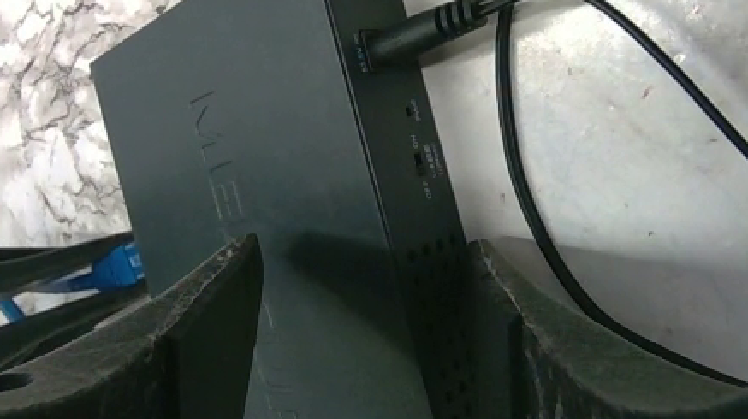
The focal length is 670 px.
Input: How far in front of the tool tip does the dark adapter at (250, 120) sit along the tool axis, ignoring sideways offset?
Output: 27 millimetres
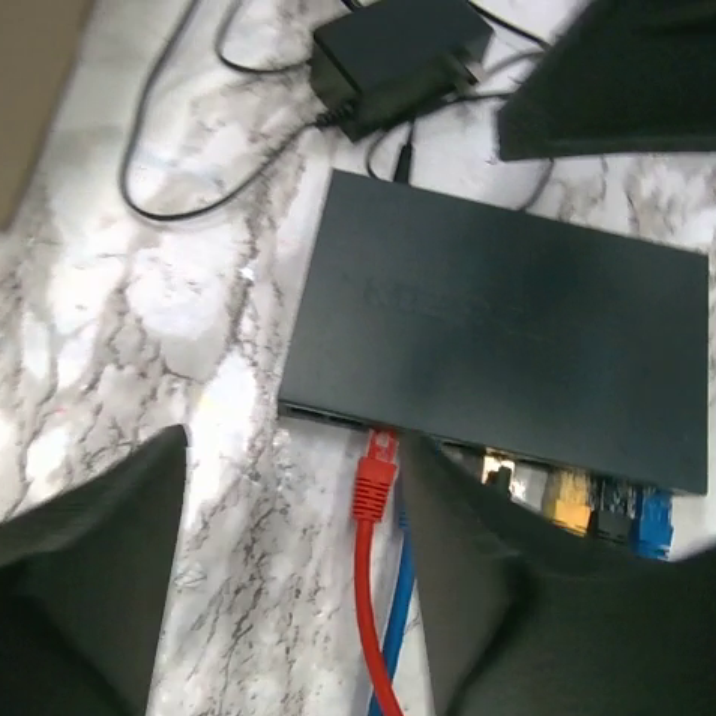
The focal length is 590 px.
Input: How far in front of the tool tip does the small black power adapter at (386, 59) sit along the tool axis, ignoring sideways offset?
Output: 178 millimetres
